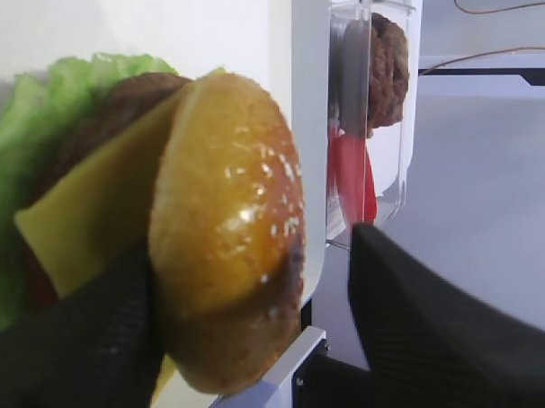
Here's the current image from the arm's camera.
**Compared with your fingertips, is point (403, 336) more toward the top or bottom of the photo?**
bottom

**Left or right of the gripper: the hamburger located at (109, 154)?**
left

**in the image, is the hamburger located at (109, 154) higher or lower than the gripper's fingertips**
higher

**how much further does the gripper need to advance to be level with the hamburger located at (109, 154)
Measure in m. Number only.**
0.010

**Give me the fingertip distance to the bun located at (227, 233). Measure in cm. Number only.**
3.3

